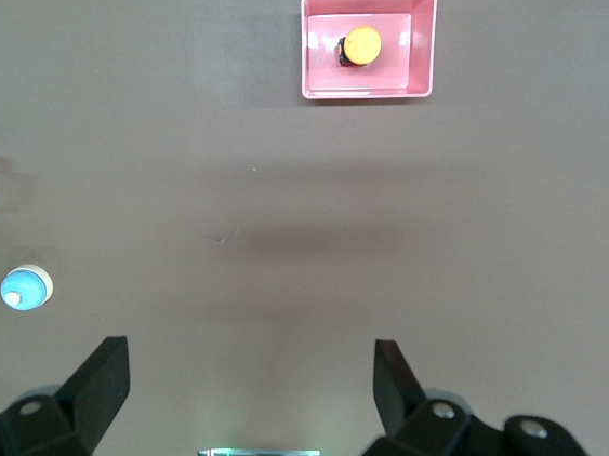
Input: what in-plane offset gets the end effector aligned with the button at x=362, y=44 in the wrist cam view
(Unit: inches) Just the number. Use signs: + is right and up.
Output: [3.9, 7.4]
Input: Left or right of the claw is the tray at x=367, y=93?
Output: right
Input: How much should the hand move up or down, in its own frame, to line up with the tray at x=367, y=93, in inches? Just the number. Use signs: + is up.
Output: 5.7
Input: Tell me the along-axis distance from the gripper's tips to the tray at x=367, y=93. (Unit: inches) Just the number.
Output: 14.2
